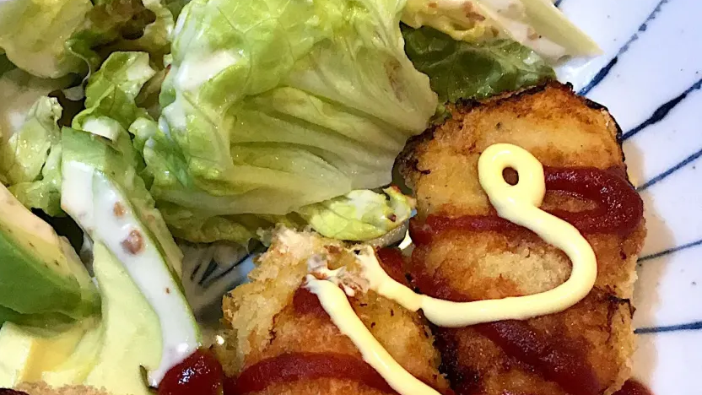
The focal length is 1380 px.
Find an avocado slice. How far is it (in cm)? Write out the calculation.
Pixel: (130, 244)
Edges: (80, 132), (180, 360)
Apparent size = sqrt((180 - 80)**2 + (360 - 132)**2) = 249 px
Actual size ~ 5.4 cm
Distance = focal length * actual size / apparent size = 1380 * 5.4 / 249 = 29.9 cm
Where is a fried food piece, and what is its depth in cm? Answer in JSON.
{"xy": [523, 267], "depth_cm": 29.5}
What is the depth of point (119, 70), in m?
0.32
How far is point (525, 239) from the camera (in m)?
0.30
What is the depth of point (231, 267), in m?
0.31
